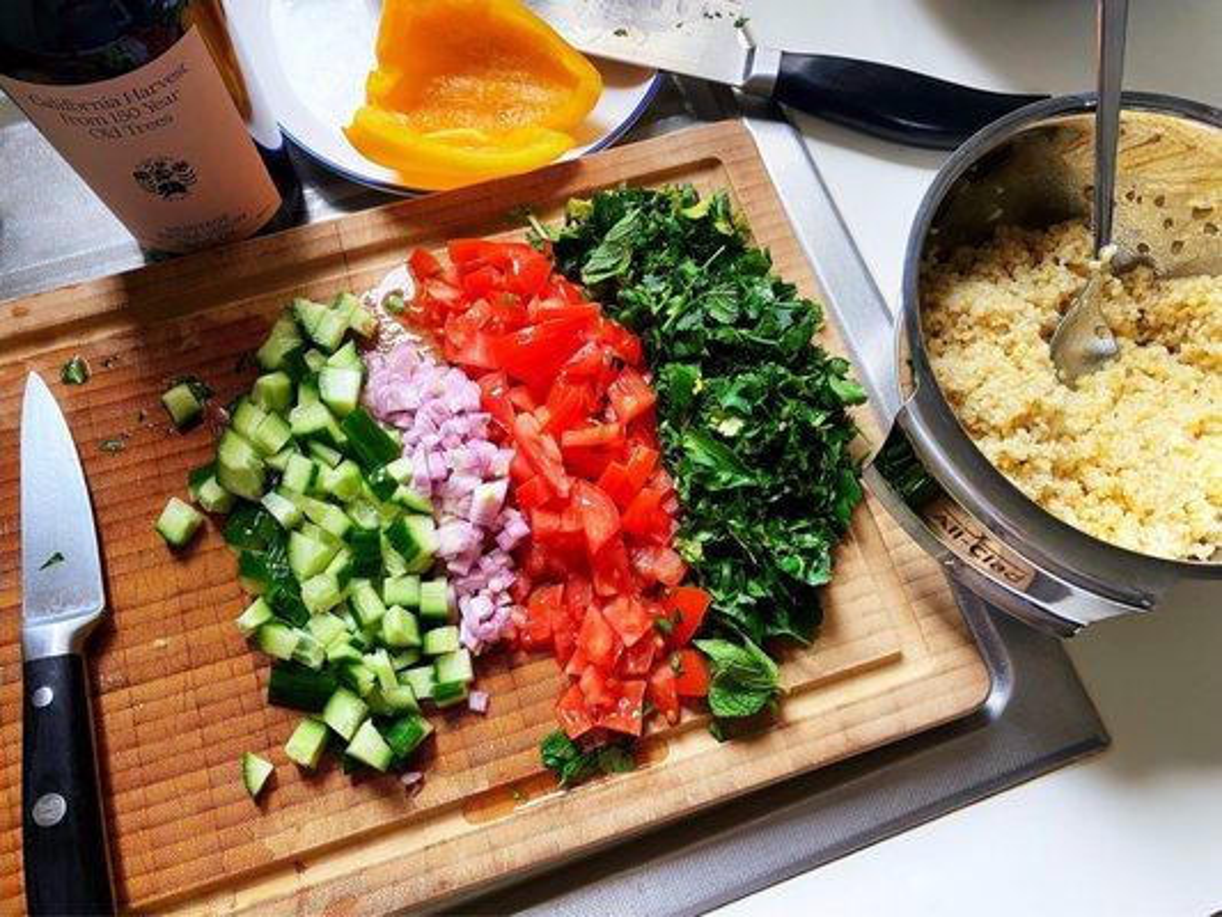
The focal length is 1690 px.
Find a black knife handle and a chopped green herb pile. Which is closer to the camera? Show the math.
Black knife handle: pixel (890, 99), depth ≈ 76.7 cm
Chopped green herb pile: pixel (730, 406), depth ≈ 66.7 cm
Compare the depths: 66.7 < 76.7
Answer: chopped green herb pile
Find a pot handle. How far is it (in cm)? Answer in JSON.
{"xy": [977, 549], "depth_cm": 63.2}
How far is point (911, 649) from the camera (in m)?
0.677
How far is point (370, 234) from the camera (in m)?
0.725
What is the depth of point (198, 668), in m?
0.662
